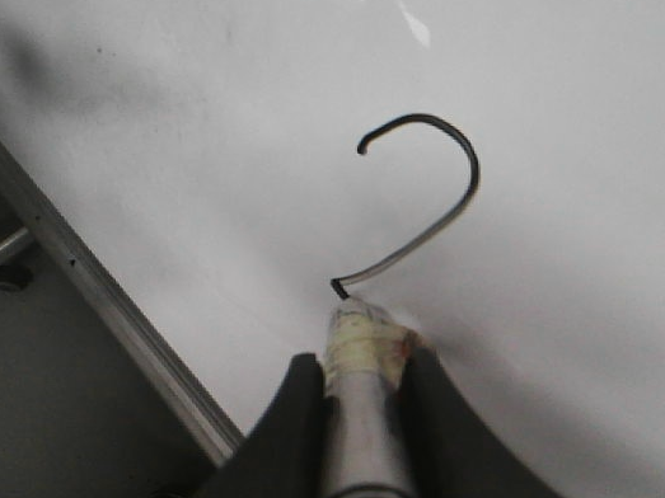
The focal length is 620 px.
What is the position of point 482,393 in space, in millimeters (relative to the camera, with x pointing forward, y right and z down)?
(185, 45, 43)

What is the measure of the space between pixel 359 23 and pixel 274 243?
8.1cm

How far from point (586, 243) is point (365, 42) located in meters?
0.088

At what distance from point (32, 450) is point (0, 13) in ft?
3.623

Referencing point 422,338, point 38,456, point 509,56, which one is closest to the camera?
point 509,56

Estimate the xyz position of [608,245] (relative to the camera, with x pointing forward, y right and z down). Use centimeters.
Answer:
(15.6, 7.0, -0.1)

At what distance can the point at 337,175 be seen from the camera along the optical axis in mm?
203

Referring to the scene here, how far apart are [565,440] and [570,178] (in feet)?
0.238

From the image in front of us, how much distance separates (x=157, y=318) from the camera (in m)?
0.273

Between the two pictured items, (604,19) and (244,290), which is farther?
(244,290)

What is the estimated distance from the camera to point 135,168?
0.865 ft

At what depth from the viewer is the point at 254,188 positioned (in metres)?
0.226

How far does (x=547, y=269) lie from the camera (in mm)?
166

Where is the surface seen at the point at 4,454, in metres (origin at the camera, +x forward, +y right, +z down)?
(1.219, -0.611, 0.383)

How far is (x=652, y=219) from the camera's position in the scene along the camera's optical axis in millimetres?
148

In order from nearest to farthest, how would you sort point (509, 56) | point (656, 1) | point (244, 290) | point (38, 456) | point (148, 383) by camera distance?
point (656, 1) < point (509, 56) < point (244, 290) < point (148, 383) < point (38, 456)

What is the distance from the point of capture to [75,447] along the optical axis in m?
1.209

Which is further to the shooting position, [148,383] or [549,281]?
[148,383]

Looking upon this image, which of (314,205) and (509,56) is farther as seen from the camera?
(314,205)

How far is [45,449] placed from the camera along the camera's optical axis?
121.4 cm

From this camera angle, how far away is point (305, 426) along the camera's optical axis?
87mm

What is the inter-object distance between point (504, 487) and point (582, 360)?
0.105 metres

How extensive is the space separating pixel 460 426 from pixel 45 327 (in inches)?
54.08
